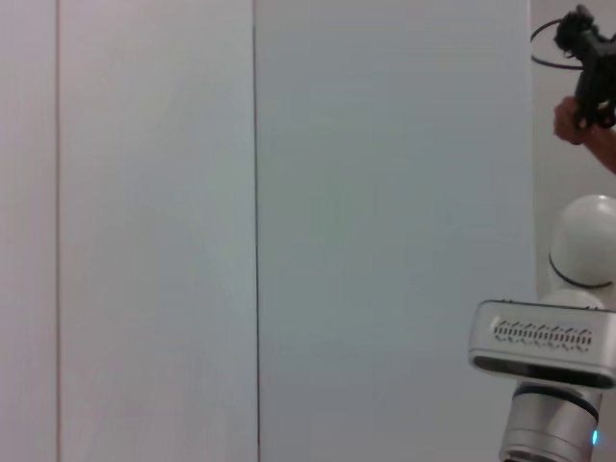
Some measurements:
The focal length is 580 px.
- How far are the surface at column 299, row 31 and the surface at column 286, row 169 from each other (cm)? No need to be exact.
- Best guess: 20 centimeters.
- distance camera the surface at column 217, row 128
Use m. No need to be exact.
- 0.75 meters, roughly.
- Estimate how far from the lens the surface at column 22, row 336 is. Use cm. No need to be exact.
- I'd estimate 47 centimeters.
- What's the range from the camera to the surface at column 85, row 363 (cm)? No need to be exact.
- The depth is 53 centimeters.
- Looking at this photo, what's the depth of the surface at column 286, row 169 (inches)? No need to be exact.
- Maybe 33 inches.
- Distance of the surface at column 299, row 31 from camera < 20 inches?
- no
